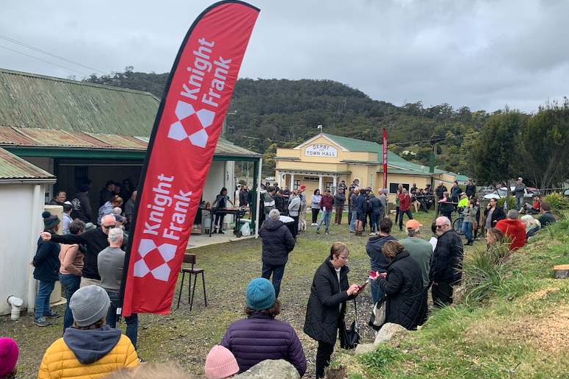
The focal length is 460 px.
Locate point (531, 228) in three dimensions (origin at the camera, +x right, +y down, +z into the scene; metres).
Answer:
(5.31, 0.84, 9.82)

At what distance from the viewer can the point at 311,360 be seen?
19.0 feet

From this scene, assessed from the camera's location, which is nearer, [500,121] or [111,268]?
[111,268]

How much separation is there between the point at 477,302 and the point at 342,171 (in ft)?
106

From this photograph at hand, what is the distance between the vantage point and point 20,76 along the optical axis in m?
12.7

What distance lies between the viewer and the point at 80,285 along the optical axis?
644 centimetres

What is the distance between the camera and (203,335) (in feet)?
22.2

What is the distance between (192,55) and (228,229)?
12.2 meters

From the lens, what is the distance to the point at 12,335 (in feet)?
21.9

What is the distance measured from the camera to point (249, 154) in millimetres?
15196

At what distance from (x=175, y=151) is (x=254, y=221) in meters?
11.3

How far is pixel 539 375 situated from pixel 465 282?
296cm

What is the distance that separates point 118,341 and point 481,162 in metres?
34.8

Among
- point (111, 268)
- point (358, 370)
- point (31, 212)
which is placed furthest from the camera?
point (31, 212)

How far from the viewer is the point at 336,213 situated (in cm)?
2019

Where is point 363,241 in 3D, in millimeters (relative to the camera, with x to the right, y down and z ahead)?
(2651, 1751, 15353)

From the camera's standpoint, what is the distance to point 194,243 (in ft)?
46.5

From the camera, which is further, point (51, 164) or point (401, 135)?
point (401, 135)

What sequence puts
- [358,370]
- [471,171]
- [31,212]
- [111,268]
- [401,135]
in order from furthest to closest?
[401,135]
[471,171]
[31,212]
[111,268]
[358,370]

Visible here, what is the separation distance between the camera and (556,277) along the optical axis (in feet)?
19.2

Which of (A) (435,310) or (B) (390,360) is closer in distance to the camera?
(B) (390,360)

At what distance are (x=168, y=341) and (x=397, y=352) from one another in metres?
3.77

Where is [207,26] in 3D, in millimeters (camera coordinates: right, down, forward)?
(-841, -1788, 5096)
